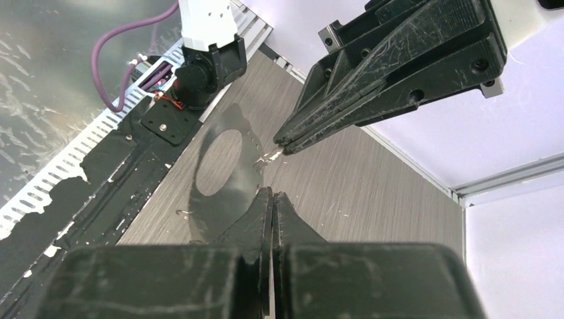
### How much further from the camera does the point at (248, 75) appear to be than the point at (20, 108) in centimeters? Digits only.
22.7

### Guess how far the point at (340, 253) is from the lens. [centimeters] Digits only.
3.4

### Camera distance of the point at (496, 38) in centimeters? Digits only.
14.3

